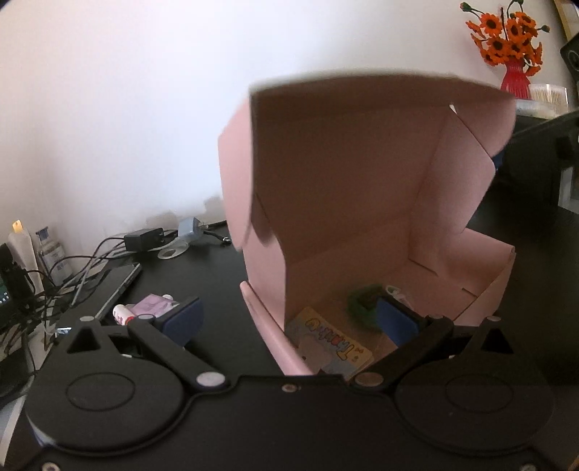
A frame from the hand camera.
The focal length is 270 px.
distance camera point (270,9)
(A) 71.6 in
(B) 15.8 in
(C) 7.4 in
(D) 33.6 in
B

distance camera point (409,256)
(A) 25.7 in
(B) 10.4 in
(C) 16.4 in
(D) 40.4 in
B

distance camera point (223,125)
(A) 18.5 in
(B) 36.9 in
A

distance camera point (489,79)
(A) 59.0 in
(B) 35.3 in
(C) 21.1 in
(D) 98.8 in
C

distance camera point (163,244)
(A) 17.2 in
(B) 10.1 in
A

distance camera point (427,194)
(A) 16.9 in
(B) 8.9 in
B

